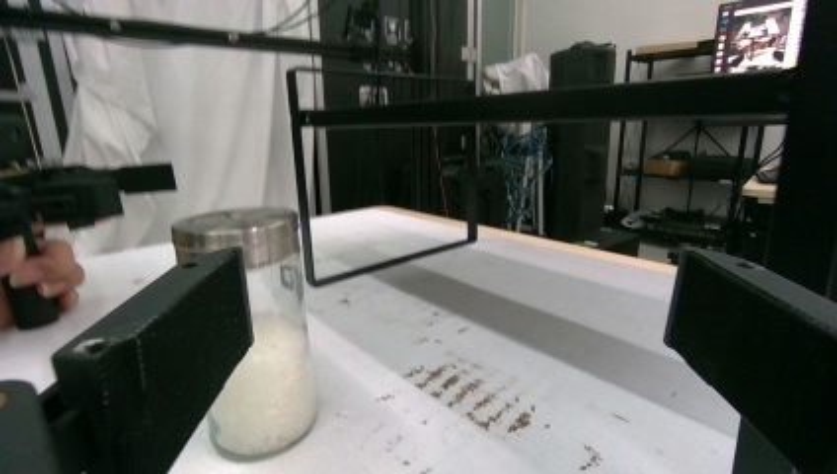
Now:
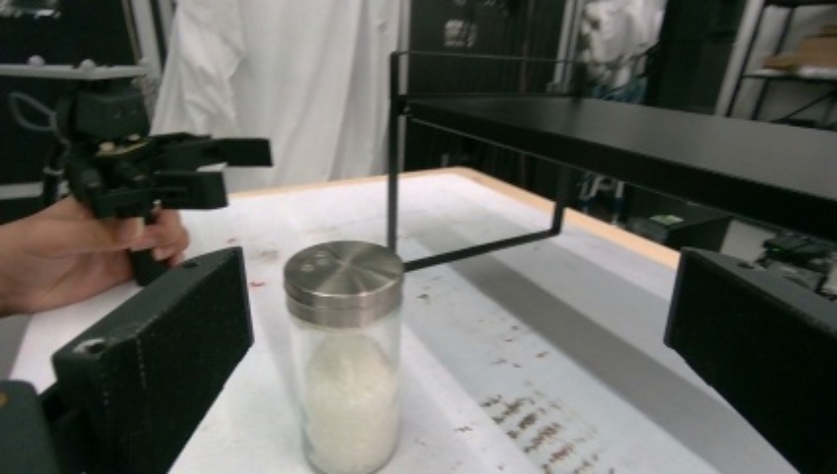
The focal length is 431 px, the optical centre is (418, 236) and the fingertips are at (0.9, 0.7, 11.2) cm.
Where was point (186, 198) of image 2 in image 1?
[74, 207]
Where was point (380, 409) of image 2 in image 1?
[288, 368]
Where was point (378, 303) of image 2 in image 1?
[269, 240]
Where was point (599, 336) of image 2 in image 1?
[516, 310]
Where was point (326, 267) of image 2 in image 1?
[217, 220]
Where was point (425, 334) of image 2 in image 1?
[346, 330]
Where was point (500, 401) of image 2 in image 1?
[422, 371]
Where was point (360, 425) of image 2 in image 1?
[267, 387]
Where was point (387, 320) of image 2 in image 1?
[283, 266]
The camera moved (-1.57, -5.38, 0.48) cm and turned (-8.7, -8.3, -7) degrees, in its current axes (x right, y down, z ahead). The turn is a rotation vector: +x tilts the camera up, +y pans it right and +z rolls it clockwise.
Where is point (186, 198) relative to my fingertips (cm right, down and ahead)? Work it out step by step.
Same point in image 1: (74, 207)
Lens distortion: small
Without the rotation = (74, 207) rotated by (8.7, 8.3, 7) degrees = (168, 111)
Parallax in y = 111 - 198 = -87 px
Pixels from centre = 111 - 236 = -125 px
Depth = (focal length * move down - pixels from centre * move ahead) / parallax = (431 * (-5.38) - (-125) * 0.48) / (-87) = (-2318.78 - (-60)) / (-87) = -2258.78 / (-87) = 26.0 cm
Right of the camera = (x - centre x) * depth / focal length = (186 - 418) * 26.0 / 431 = -14.0 cm
Down from the camera = (y - centre y) * depth / focal length = (198 - 236) * 26.0 / 431 = -2.3 cm
Offset = (right, down, depth) - fingertips = (-14.0, -2.3, 26.0) - (0.9, 0.7, 11.2) = (-14.9, -3.0, 14.8) cm
Would closing now pinch that exact spot? no
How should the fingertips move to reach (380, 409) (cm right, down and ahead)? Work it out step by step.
Same point in image 1: (288, 368)
Lens distortion: small
Without the rotation = (288, 368) rotated by (8.7, 8.3, 7) degrees = (346, 284)
Parallax in y = 284 - 409 = -125 px
Pixels from centre = 284 - 236 = 48 px
Depth = (focal length * move down - pixels from centre * move ahead) / parallax = (431 * (-5.38) - 48 * 0.48) / (-125) = (-2318.78 - 23.04) / (-125) = -2341.82 / (-125) = 18.7 cm
Right of the camera = (x - centre x) * depth / focal length = (380 - 418) * 18.7 / 431 = -1.6 cm
Down from the camera = (y - centre y) * depth / focal length = (409 - 236) * 18.7 / 431 = 7.5 cm
Offset = (right, down, depth) - fingertips = (-1.6, 7.5, 18.7) - (0.9, 0.7, 11.2) = (-2.5, 6.8, 7.5) cm
Would closing now pinch that exact spot? no
